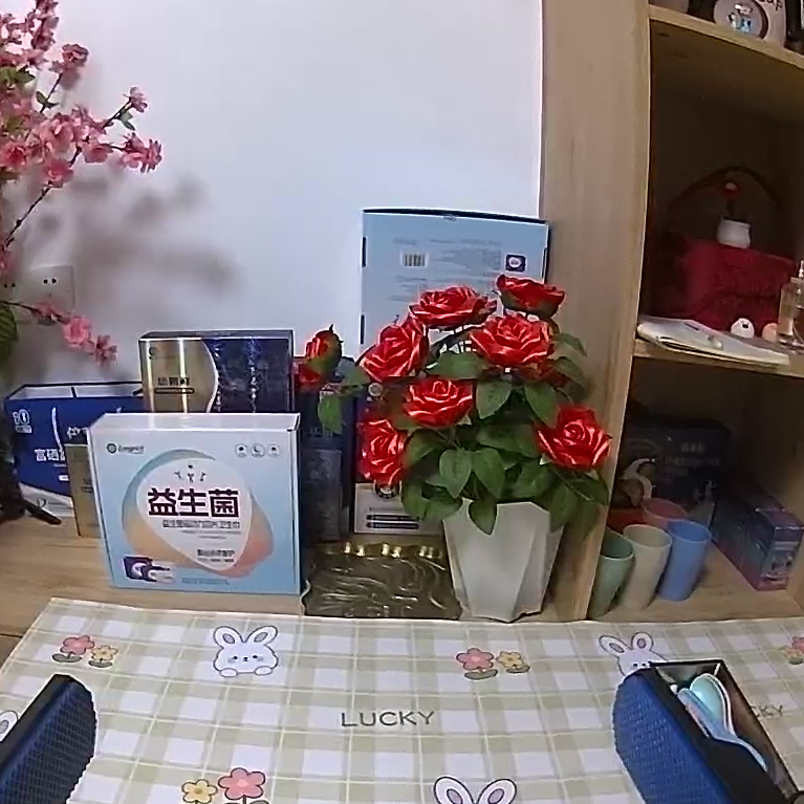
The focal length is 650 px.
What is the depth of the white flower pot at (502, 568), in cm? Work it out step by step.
Actual size ≈ 12.8 cm
Opposite edges: (451, 565), (553, 559)
Size in the image = sqrt((553 - 451)^2 + (565 - 559)^2) = 102 px
Distance = focal length * actual size / size in the image = 650 * 12.8 / 102 = 81.6 cm
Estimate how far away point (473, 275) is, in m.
0.886
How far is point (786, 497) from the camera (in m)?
0.875
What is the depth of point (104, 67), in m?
0.837
